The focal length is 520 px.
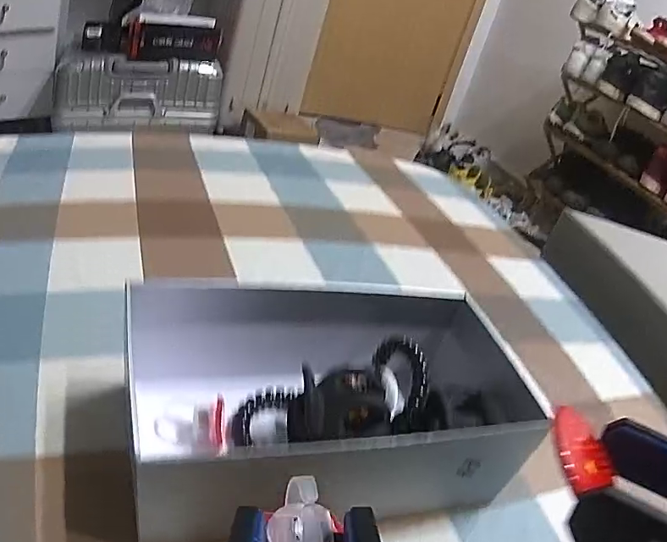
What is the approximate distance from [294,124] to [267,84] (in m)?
0.20

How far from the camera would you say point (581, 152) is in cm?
156.3

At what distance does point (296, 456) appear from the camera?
0.17m

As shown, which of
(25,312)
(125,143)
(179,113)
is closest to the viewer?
(25,312)

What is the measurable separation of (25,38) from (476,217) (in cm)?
145.0

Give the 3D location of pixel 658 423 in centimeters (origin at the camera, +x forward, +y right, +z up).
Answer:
(35.9, 27.2, -10.9)

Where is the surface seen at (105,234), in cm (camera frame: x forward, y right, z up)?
(35.9, -16.5, 3.3)

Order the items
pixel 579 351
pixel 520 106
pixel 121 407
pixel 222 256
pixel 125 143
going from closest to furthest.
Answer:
pixel 121 407 < pixel 222 256 < pixel 579 351 < pixel 125 143 < pixel 520 106

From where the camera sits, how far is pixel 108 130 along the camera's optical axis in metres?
1.34

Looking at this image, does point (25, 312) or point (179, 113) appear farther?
point (179, 113)

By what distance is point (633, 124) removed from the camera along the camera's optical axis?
4.848 feet

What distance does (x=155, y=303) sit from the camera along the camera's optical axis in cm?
22.4

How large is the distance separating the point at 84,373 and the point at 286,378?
10.9cm

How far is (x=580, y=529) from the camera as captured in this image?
10.2cm

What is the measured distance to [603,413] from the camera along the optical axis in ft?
1.13

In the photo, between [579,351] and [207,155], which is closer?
[579,351]

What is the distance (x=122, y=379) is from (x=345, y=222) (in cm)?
26.9

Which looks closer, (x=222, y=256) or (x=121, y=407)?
(x=121, y=407)

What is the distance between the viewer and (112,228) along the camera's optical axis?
0.37 m

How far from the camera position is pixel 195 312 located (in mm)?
235

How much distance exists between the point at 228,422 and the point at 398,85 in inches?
94.49

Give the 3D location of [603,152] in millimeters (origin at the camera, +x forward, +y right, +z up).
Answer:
(1484, 849, 421)

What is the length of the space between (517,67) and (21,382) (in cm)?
241.3
